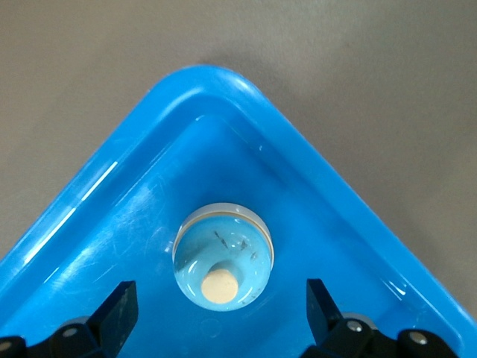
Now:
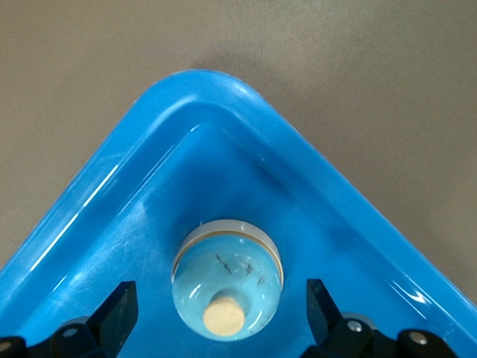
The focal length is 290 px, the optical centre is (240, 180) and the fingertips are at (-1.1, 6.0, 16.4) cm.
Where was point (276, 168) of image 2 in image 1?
[271, 157]
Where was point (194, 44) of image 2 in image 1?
[201, 42]
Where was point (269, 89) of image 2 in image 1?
[267, 86]
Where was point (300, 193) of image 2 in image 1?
[293, 182]
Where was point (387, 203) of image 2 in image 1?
[371, 193]
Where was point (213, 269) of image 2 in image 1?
[212, 244]
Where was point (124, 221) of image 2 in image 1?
[131, 201]
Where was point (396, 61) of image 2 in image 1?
[381, 66]
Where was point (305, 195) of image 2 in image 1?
[297, 183]
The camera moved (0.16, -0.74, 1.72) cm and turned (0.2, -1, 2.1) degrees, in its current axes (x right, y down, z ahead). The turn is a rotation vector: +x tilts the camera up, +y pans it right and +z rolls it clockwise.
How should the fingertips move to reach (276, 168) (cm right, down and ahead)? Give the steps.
Match in image 1: (271, 157)
Lens distortion: small
With the camera's turn undone = (271, 157) rotated by (-0.2, 1, -2.1) degrees = (275, 157)
Disparity in y = 157 - 168 = -11 px
Pixels from centre = 157 - 180 = -23 px
Depth = (focal length * move down - pixels from centre * move ahead) / disparity = (290 * (-0.74) - (-23) * 1.72) / (-11) = (-214.6 - (-39.56)) / (-11) = -175.04 / (-11) = 15.9 cm
Right of the camera = (x - centre x) * depth / focal length = (276 - 240) * 15.9 / 290 = 2.0 cm
Down from the camera = (y - centre y) * depth / focal length = (168 - 180) * 15.9 / 290 = -0.7 cm
Offset = (right, down, depth) - fingertips = (2.0, -0.7, 15.9) - (-1.1, 6.0, 16.4) = (3.1, -6.7, -0.5) cm
Would the fingertips close on that exact spot? no
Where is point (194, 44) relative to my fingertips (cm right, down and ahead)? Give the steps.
Match in image 1: (201, 42)
Lens distortion: small
With the camera's turn undone = (201, 42) rotated by (-0.2, 1, -2.1) degrees = (201, 45)
Disparity in x = 201 - 194 = 7 px, too small to triangulate
Depth ≈ 14.7 cm
Right of the camera = (x - centre x) * depth / focal length = (194 - 240) * 14.7 / 290 = -2.3 cm
Down from the camera = (y - centre y) * depth / focal length = (44 - 180) * 14.7 / 290 = -6.9 cm
Offset = (right, down, depth) - fingertips = (-2.3, -6.9, 14.7) - (-1.1, 6.0, 16.4) = (-1.2, -12.9, -1.7) cm
Would the fingertips close on that exact spot? no
